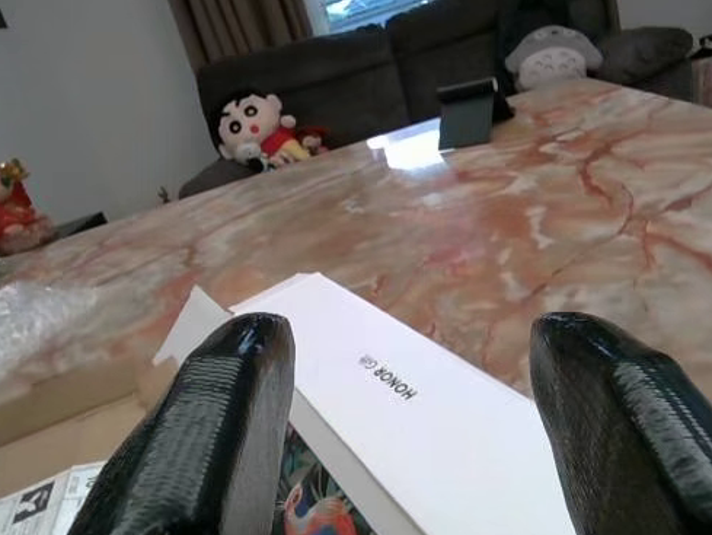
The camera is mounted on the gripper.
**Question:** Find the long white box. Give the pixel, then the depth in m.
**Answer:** column 409, row 419, 0.205 m

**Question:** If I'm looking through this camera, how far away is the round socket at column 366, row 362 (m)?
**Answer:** no round socket visible

